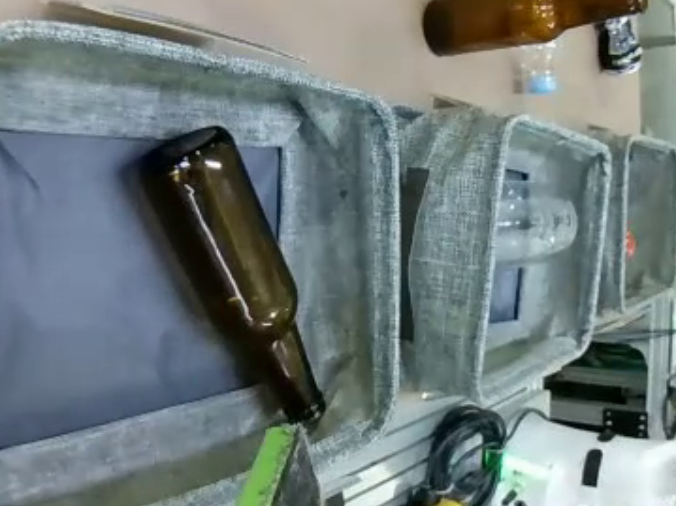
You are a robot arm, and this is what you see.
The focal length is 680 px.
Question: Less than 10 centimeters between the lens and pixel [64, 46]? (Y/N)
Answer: N

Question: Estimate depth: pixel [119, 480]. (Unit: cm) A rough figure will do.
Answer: 36 centimeters

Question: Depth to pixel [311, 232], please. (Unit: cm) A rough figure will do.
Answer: 46 centimeters

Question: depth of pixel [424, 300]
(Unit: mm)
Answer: 489 millimeters

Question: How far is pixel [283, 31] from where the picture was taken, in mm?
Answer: 452 millimeters

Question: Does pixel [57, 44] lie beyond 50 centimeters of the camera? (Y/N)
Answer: N

